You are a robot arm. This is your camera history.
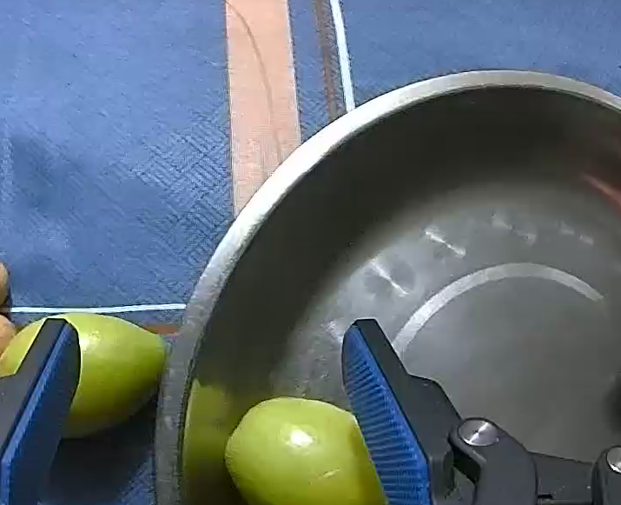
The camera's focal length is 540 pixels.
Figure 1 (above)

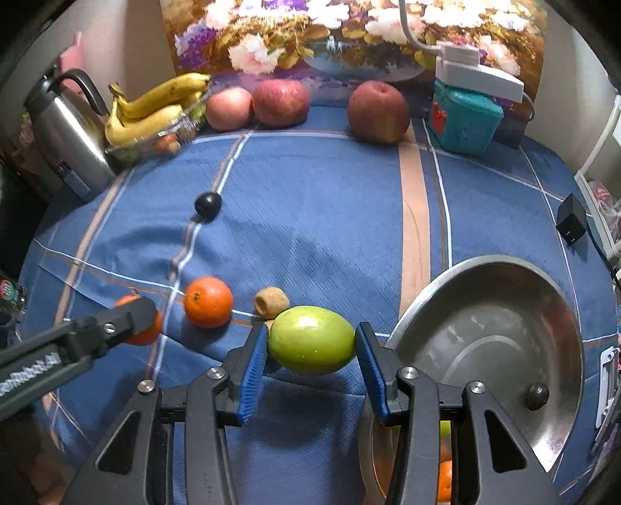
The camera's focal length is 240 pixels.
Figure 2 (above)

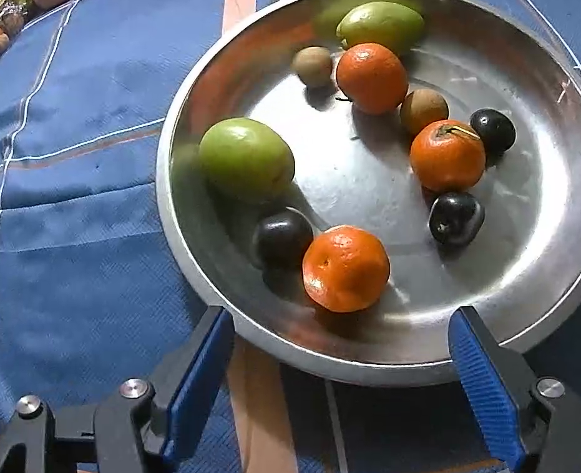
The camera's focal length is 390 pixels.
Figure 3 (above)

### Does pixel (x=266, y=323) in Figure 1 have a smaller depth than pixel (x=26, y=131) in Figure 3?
yes

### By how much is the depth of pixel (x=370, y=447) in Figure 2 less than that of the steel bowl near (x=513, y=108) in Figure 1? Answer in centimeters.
6.9 centimeters

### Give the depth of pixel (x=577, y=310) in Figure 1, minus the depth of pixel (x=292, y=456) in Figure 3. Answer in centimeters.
3.3 centimeters

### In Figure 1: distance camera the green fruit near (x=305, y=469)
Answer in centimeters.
approximately 13.2 centimeters

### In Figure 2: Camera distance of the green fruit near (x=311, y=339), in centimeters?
approximately 11.2 centimeters

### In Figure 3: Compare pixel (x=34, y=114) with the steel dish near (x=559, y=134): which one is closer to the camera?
the steel dish near (x=559, y=134)

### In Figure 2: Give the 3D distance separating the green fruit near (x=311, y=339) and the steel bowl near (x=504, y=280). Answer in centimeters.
approximately 17.1 centimeters

